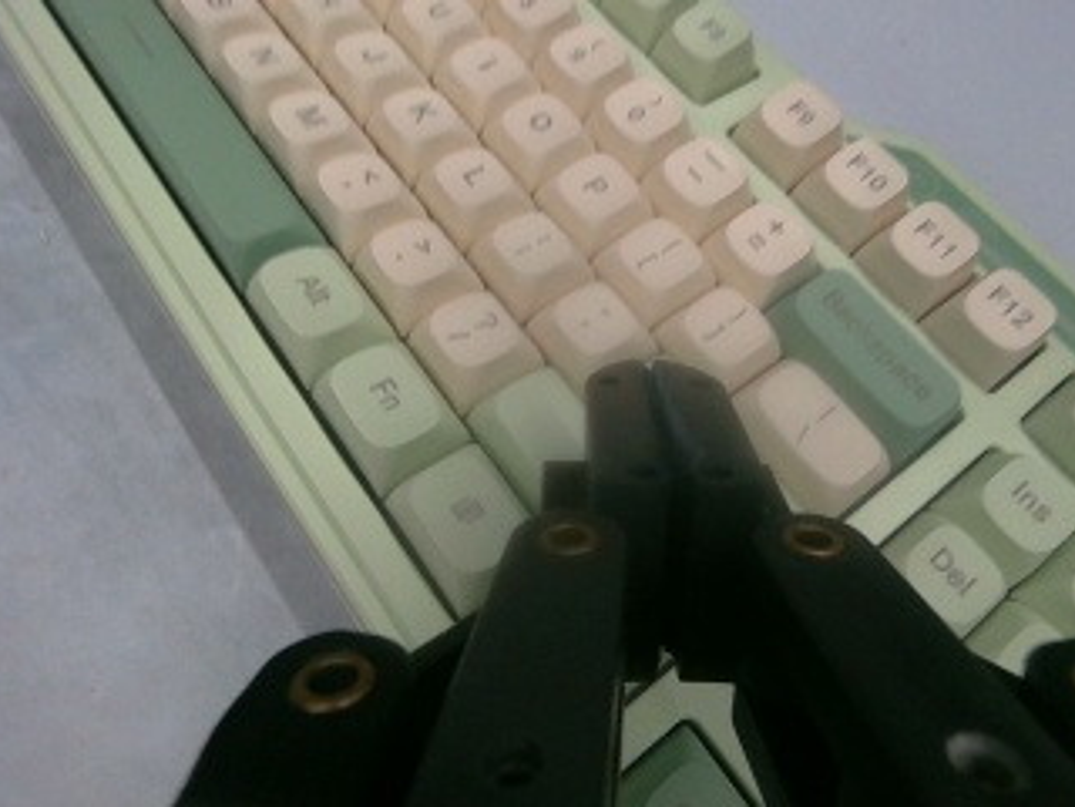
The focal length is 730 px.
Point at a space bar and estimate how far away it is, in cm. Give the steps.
Position in the image: (240, 203)
Edges: (146, 148), (221, 98)
Apparent size = sqrt((221 - 146)**2 + (148 - 98)**2) = 90 px
True size ~ 1.7 cm
Depth = focal length * true size / apparent size = 730 * 1.7 / 90 = 13.8 cm
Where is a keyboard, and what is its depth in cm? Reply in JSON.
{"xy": [455, 200], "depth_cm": 13.6}
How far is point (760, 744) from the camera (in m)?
0.07
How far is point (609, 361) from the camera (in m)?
0.13
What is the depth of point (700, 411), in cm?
9.0
